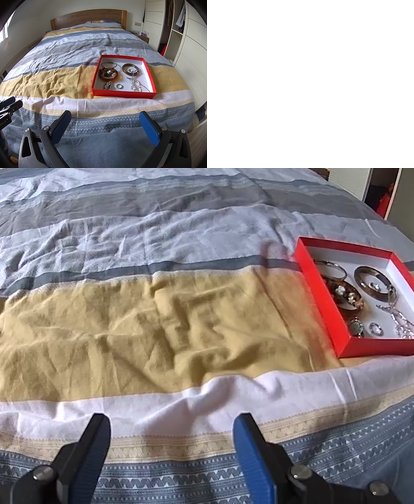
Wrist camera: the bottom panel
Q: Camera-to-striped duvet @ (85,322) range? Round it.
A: 0.28 meters.
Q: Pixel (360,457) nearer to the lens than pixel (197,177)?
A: Yep.
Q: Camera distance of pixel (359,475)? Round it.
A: 0.19 meters.
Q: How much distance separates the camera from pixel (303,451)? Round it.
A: 0.21 meters.
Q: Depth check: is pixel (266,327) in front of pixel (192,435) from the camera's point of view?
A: Nope.
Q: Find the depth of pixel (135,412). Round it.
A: 0.22 meters.
